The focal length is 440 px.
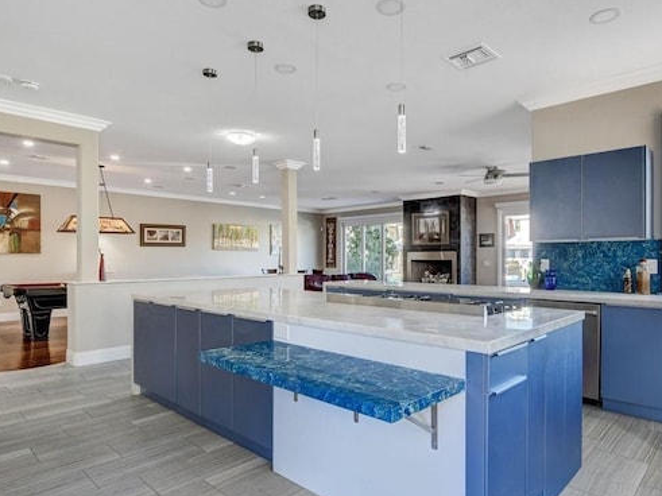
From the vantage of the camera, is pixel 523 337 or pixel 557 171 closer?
pixel 523 337

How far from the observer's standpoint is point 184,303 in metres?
3.14

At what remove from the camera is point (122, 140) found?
5.76 m

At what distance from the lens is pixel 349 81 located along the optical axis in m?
3.70

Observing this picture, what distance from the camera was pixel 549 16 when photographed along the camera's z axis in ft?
8.62

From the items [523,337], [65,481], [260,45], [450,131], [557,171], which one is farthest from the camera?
[450,131]

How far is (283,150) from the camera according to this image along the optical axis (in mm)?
6059

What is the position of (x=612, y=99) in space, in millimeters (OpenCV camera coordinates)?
(2351, -1242, 3530)

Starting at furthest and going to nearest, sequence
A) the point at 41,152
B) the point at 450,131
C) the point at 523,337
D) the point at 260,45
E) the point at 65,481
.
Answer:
the point at 41,152
the point at 450,131
the point at 260,45
the point at 65,481
the point at 523,337

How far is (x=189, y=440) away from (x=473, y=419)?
206 centimetres

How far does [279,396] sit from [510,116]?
371 centimetres

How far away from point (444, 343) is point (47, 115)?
188 inches

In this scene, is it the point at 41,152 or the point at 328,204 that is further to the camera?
the point at 328,204

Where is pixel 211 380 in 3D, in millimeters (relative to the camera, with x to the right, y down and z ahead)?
(-777, 871, 2918)

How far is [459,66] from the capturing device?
3343mm

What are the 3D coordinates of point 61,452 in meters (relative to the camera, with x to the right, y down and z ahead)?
(-1.62, 1.24, 2.75)

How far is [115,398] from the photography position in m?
3.76

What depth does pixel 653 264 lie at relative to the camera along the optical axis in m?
3.30

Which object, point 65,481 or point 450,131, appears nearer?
point 65,481

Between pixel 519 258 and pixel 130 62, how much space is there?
808cm

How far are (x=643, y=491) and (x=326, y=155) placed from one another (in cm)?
529

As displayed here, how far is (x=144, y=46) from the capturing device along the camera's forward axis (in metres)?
3.19

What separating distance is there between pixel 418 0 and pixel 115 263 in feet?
28.7
